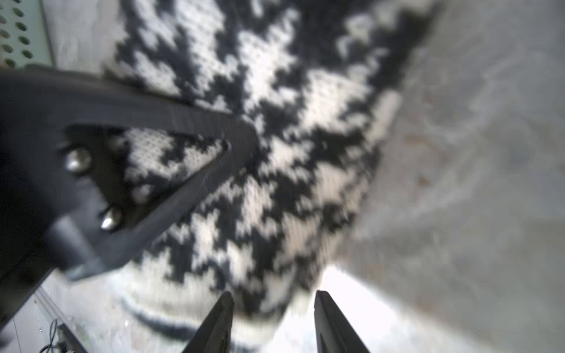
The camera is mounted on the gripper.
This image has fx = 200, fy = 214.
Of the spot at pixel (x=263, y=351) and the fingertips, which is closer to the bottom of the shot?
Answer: the spot at pixel (x=263, y=351)
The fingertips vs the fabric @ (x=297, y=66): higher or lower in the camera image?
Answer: lower
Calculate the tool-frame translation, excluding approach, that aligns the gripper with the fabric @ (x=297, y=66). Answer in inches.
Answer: right 0.3, up 3.6
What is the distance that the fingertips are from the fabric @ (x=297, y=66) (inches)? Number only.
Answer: 3.7
